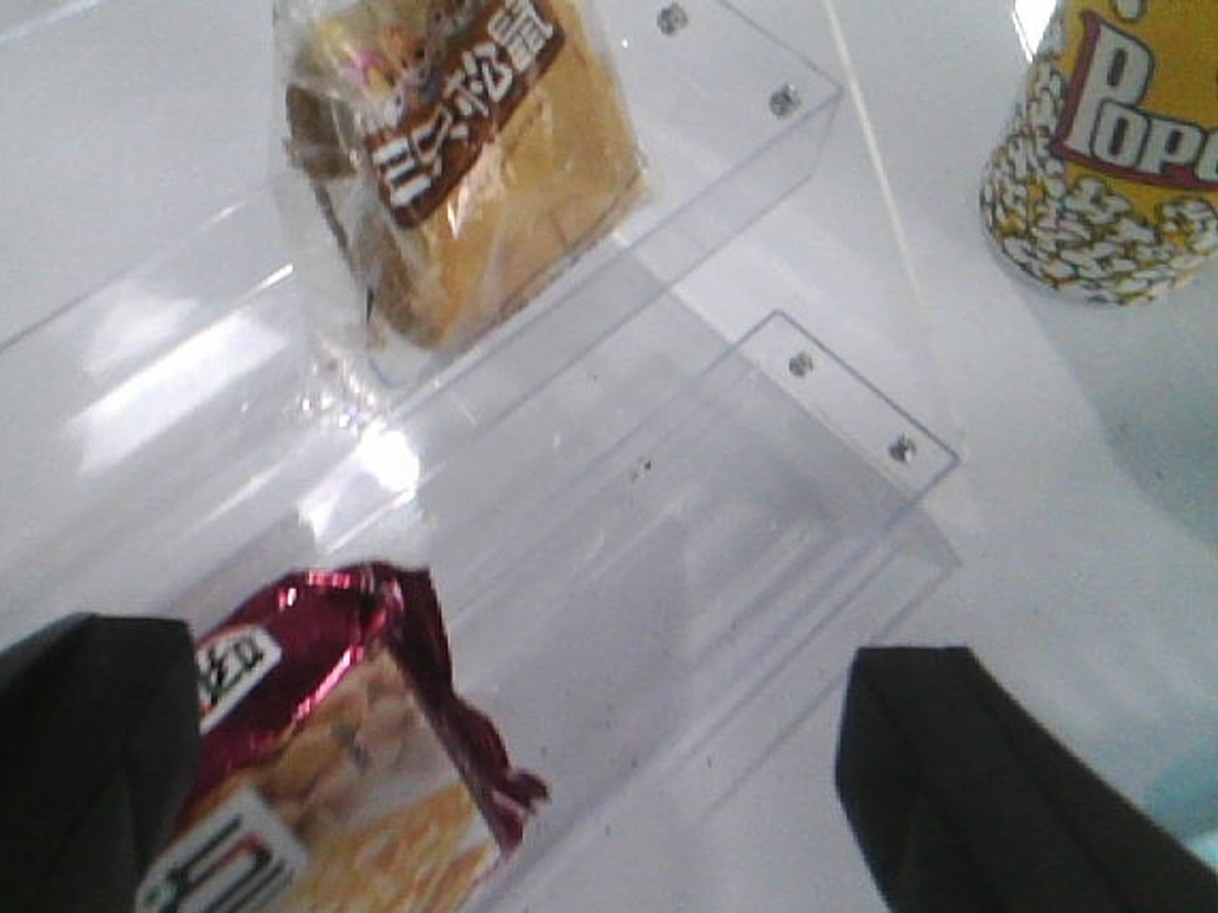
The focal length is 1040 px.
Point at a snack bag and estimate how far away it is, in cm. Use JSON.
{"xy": [461, 139], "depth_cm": 21.6}
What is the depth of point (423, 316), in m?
0.244
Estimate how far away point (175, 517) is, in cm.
36.2
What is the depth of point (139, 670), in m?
0.096
